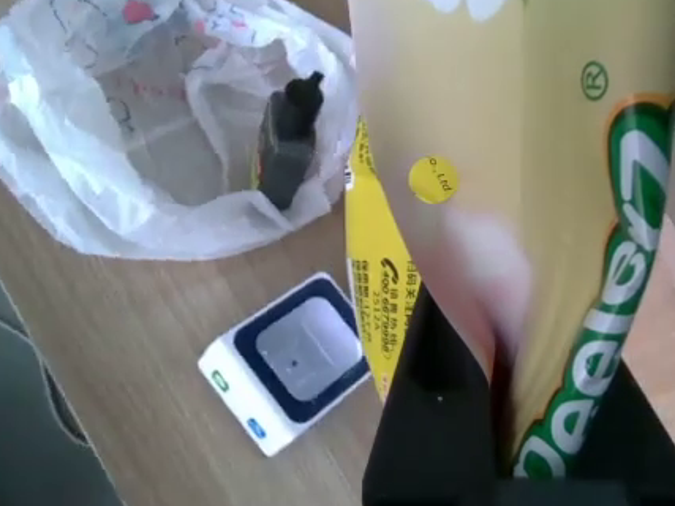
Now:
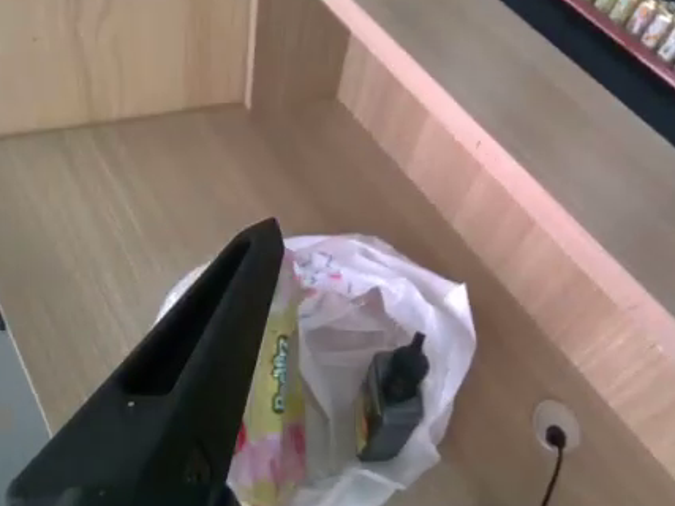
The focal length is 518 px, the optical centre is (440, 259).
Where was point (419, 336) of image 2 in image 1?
[317, 75]
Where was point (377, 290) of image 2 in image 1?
[280, 41]
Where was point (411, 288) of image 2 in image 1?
[314, 37]
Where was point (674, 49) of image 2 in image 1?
out of view
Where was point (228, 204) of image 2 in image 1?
out of view
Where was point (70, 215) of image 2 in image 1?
out of view
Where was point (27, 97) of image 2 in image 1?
out of view
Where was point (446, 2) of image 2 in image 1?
out of view
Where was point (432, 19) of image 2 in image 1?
out of view
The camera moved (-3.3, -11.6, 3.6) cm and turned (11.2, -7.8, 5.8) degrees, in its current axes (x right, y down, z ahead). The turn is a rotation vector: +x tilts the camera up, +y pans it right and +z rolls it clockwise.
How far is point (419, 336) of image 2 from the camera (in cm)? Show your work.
Match in image 1: (317, 75)
Lens distortion: small
With the camera's turn undone = (317, 75) rotated by (-11.2, 7.8, -5.8) degrees = (382, 195)
Parallax in y = 195 - 336 = -141 px
Pixels from centre = 195 - 259 = -64 px
Depth = (focal length * move down - pixels from centre * move ahead) / parallax = (518 * (-11.6) - (-64) * 3.6) / (-141) = (-6008.8 - (-230.4)) / (-141) = -5778.4 / (-141) = 41.0 cm
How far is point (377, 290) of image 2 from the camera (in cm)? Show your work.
Match in image 1: (280, 41)
Lens distortion: small
With the camera's turn undone = (280, 41) rotated by (-11.2, 7.8, -5.8) degrees = (347, 169)
Parallax in y = 169 - 290 = -121 px
Pixels from centre = 169 - 259 = -90 px
Depth = (focal length * move down - pixels from centre * move ahead) / parallax = (518 * (-11.6) - (-90) * 3.6) / (-121) = (-6008.8 - (-324)) / (-121) = -5684.8 / (-121) = 47.0 cm
